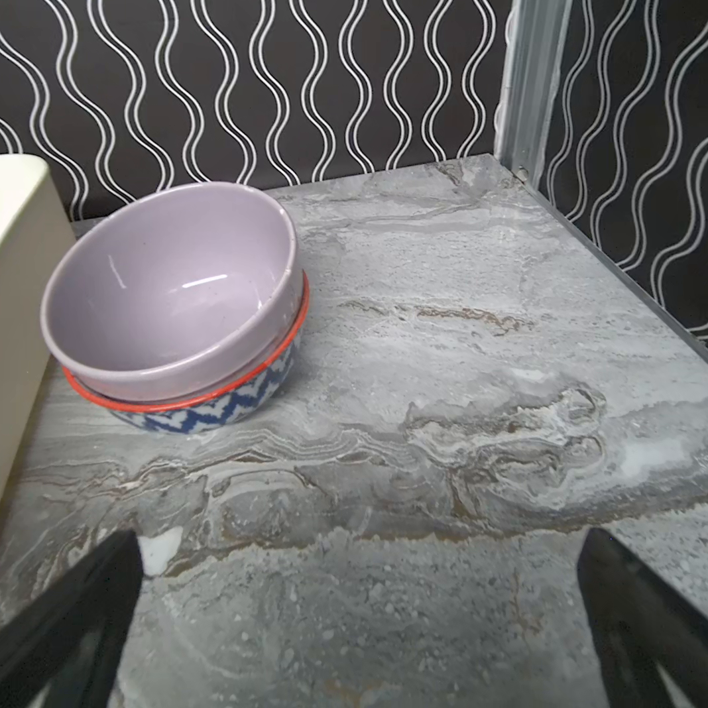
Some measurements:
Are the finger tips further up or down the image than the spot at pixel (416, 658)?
Up.
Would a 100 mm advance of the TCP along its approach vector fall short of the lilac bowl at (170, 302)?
Yes.
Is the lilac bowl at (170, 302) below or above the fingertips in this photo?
Above.
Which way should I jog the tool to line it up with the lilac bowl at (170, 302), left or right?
Left.
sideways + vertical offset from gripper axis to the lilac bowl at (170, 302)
104 mm to the left; 29 mm down.
